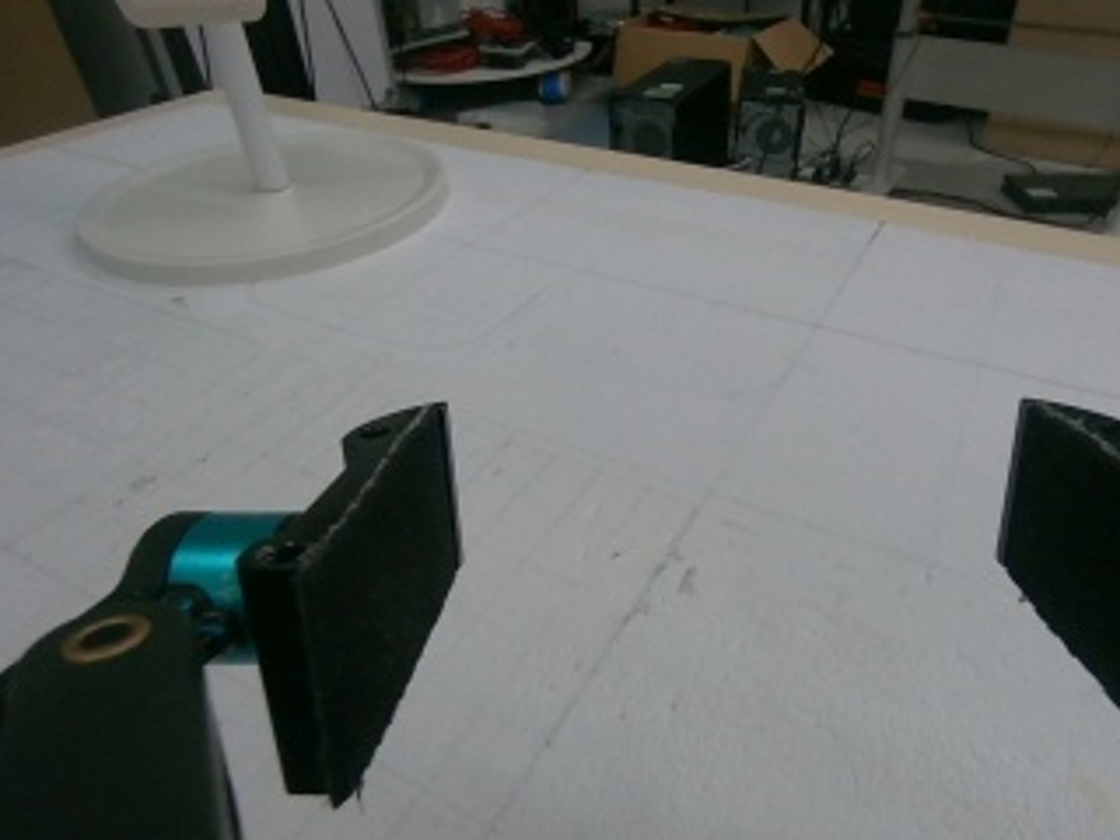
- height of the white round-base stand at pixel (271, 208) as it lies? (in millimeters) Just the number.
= 61
